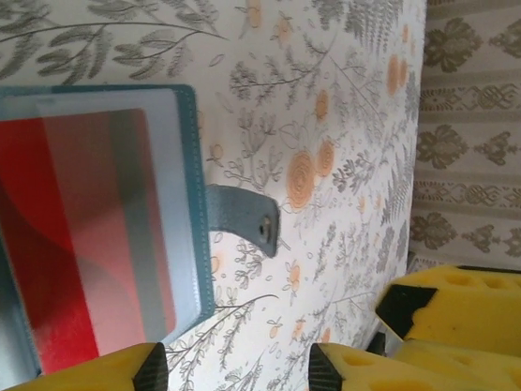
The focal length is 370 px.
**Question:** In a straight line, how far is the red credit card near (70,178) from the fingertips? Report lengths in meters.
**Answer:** I estimate 0.067 m.

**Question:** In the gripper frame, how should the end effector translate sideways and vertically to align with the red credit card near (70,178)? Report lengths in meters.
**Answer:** Shift 0.047 m left and 0.039 m up.

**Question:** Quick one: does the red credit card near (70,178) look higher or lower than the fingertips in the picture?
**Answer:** In the picture, the red credit card near (70,178) appears higher than the fingertips.

